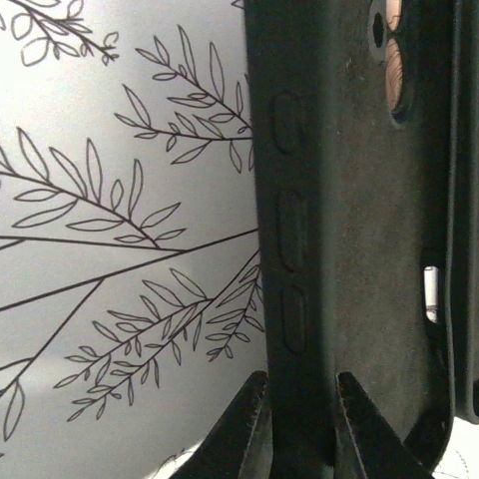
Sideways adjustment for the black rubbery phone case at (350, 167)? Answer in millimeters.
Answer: 10 mm right or so.
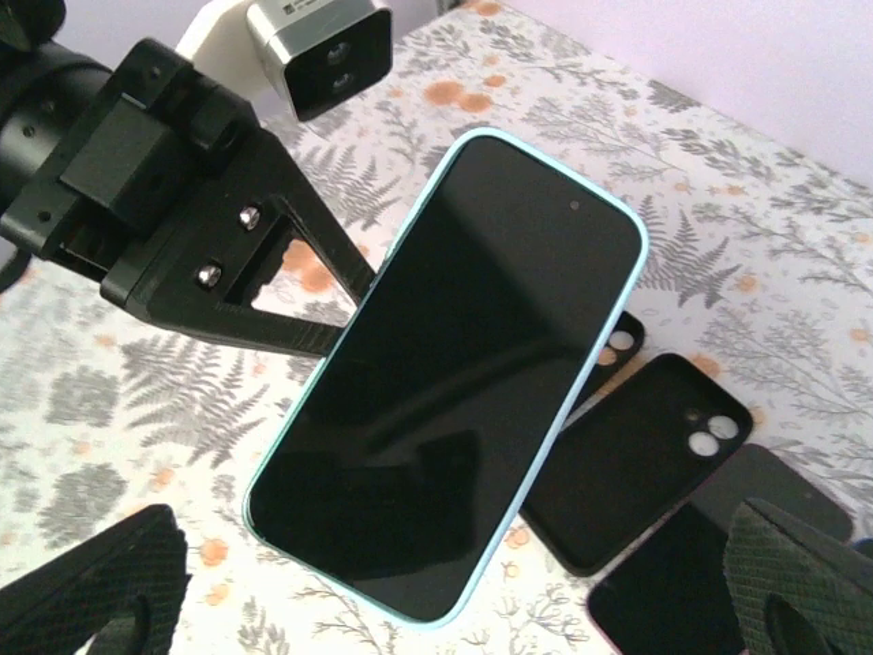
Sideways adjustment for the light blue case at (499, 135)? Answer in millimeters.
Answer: 12 mm right or so.
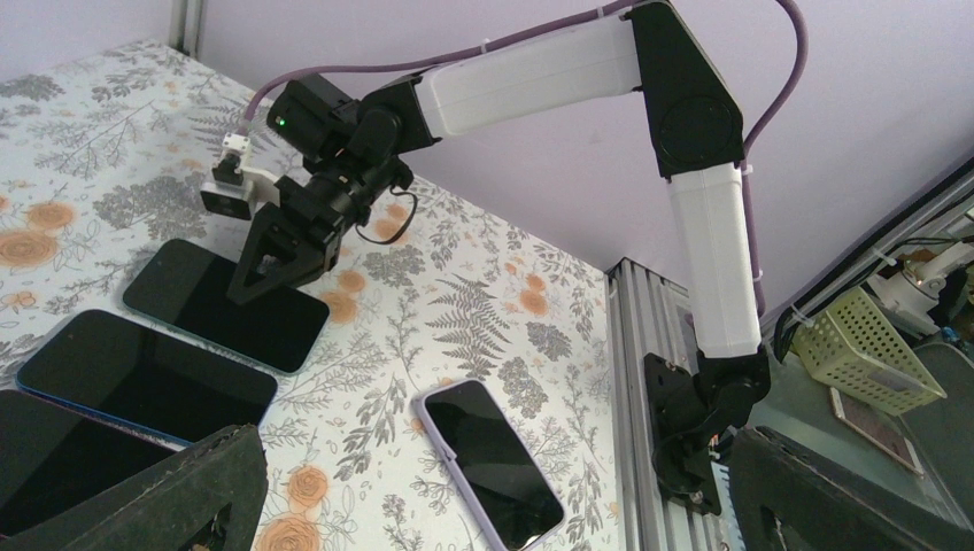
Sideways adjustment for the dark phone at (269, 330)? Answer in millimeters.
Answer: 192 mm left or so.
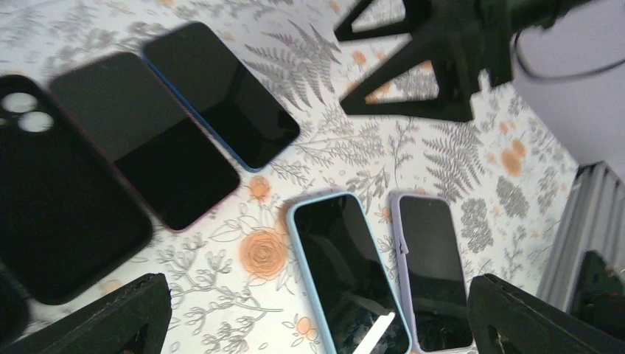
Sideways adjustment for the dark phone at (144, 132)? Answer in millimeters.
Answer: 135 mm left or so.
